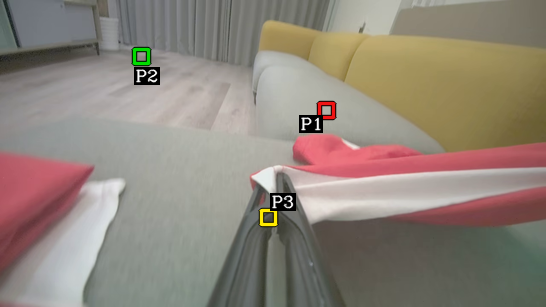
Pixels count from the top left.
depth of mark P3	0.08 m.
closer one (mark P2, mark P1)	Mark P1.
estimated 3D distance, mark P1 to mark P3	0.61 m.
